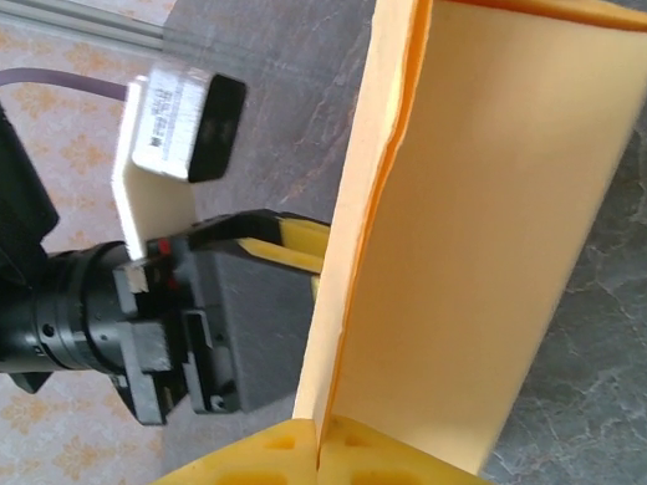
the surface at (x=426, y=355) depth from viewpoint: 10.6 cm
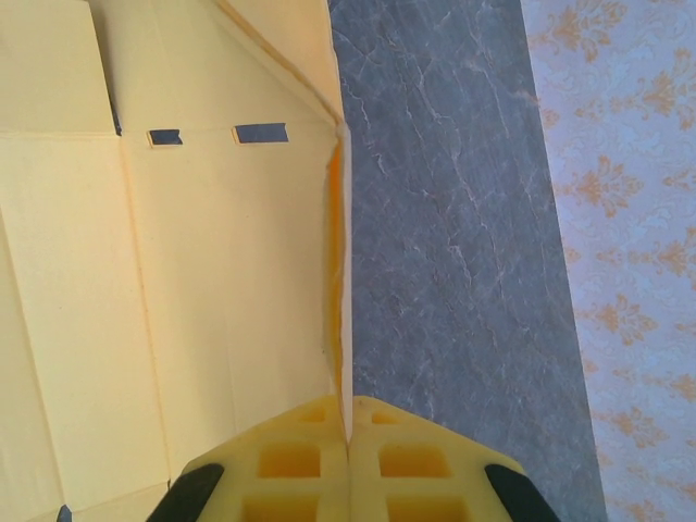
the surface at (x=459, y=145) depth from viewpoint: 31.2 cm
